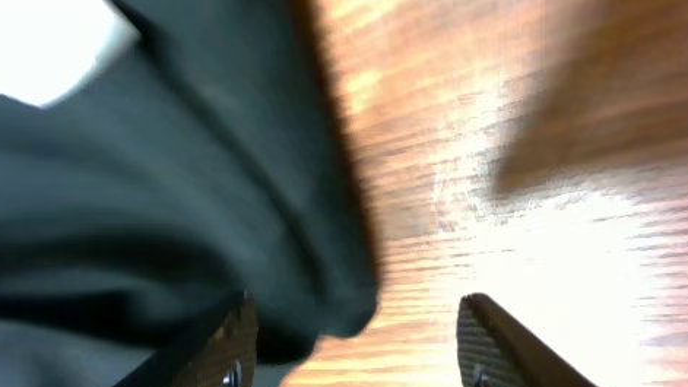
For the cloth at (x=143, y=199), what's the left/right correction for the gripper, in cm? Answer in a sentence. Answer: To be in line with the cloth at (x=143, y=199), the fingertips should slide 6 cm left.
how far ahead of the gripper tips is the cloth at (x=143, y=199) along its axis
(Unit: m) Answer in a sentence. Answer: In the pointing direction, the distance still to close between the jaws and the cloth at (x=143, y=199) is 0.04 m.
